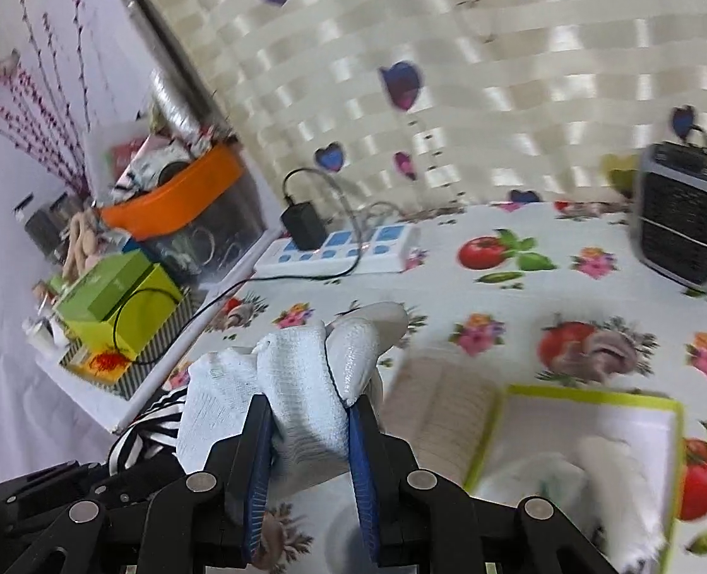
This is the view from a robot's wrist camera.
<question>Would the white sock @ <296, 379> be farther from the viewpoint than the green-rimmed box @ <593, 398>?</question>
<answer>nope</answer>
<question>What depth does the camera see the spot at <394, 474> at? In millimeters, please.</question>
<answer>I'd estimate 83 mm.</answer>
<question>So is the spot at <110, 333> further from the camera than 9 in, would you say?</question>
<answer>yep</answer>
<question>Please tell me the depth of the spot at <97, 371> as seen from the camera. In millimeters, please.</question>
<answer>592 mm, roughly.</answer>
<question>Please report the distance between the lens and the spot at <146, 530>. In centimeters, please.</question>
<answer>Roughly 5.4 cm from the viewpoint.</answer>
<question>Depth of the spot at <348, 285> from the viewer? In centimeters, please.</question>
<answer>It's roughly 51.6 cm from the lens.</answer>
